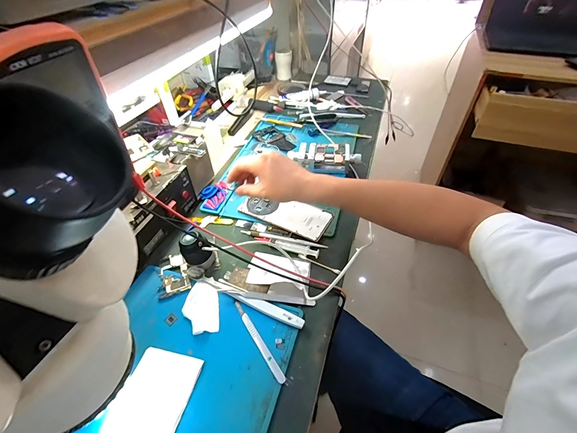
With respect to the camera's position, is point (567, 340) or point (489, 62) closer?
point (567, 340)

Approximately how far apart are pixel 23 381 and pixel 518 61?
4.486 feet

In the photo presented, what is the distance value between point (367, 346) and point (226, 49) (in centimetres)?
97.7

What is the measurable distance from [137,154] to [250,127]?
1.091 feet

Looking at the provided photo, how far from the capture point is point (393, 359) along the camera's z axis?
1.841 feet

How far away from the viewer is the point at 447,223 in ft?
1.260

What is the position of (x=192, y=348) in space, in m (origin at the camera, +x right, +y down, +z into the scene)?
(-0.117, 0.161, 0.353)

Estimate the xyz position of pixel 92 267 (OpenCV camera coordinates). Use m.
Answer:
(-0.094, 0.024, 0.138)

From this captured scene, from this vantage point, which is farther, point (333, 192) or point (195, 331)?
point (333, 192)

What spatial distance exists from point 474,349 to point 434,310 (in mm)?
177

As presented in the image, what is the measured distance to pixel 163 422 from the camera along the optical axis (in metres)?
0.302

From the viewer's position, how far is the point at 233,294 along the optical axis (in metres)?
0.396

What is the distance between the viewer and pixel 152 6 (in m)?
0.381

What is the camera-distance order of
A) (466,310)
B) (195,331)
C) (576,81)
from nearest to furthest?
(195,331) < (576,81) < (466,310)

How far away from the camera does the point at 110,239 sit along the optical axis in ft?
0.483

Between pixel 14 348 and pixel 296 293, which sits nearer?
pixel 14 348

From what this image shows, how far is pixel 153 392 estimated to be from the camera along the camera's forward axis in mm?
321

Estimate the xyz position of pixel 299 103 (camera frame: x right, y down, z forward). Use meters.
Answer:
(0.029, -0.319, 0.810)

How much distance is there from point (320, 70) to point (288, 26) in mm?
629

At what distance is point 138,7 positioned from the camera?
1.203 ft

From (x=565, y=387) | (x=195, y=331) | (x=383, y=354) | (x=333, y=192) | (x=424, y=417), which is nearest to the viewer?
(x=565, y=387)

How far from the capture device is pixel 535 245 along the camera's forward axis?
293 mm

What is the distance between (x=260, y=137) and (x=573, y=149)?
92.0 centimetres
